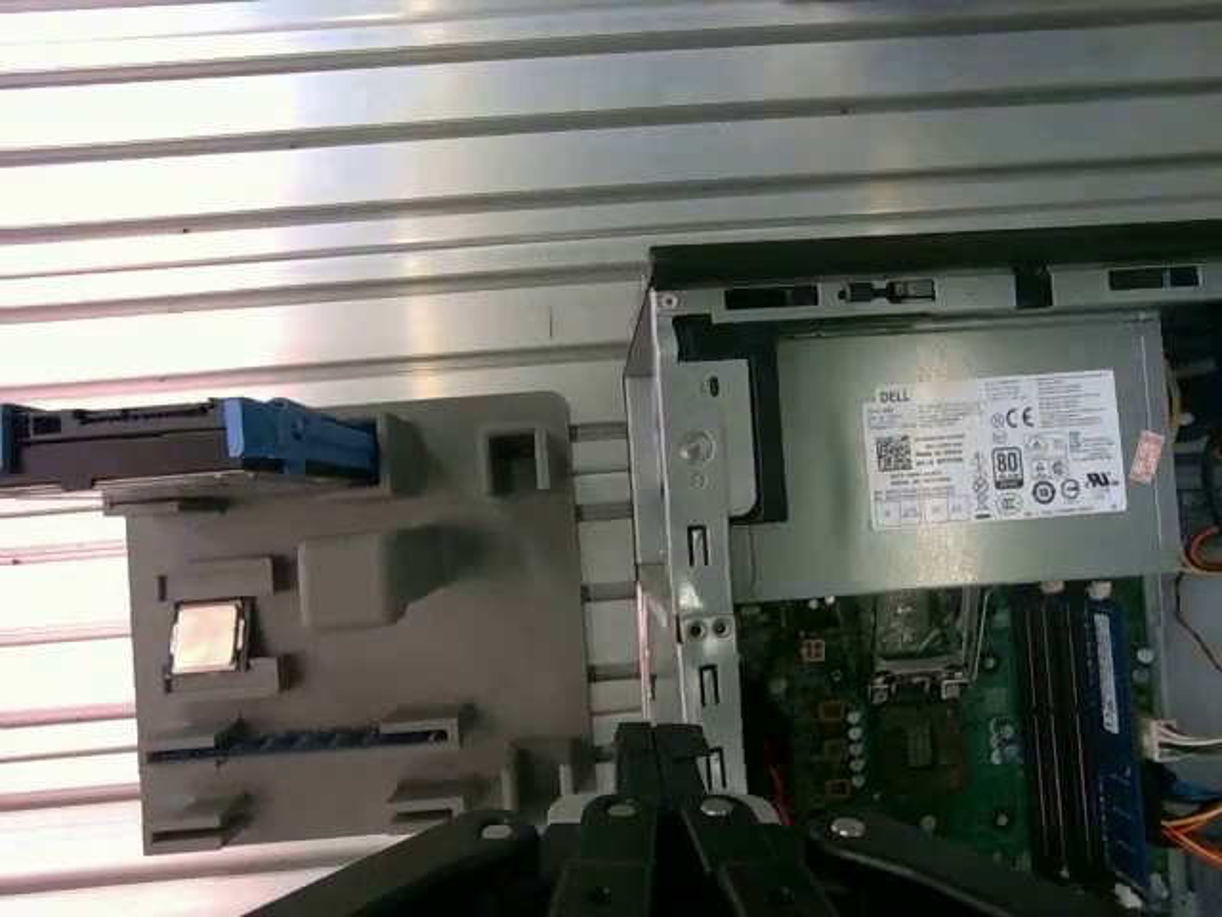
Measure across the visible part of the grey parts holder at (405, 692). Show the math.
True size: about 21.7 cm
Edge pixels: (134, 638), (582, 605)
Apparent size = sqrt((582 - 134)^2 + (638 - 605)^2) = 449 px
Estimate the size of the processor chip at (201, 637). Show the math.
True size: about 3.4 cm
Edge pixels: (172, 637), (245, 637)
Apparent size = 245 - 172 = 73 px
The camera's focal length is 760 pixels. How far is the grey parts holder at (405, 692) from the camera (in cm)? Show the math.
Distance = focal length * true size / apparent size = 760 * 21.7 / 449 = 36.7 cm
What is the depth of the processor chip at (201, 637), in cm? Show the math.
Distance = focal length * true size / apparent size = 760 * 3.4 / 73 = 35.4 cm
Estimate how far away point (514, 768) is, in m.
0.35
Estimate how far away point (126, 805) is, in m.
0.37
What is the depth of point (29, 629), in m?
0.37
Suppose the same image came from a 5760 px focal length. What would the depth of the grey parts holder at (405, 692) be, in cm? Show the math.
Distance = focal length * true size / apparent size = 5760 * 21.7 / 449 = 278.4 cm
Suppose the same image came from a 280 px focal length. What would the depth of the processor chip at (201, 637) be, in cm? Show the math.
Distance = focal length * true size / apparent size = 280 * 3.4 / 73 = 13.0 cm
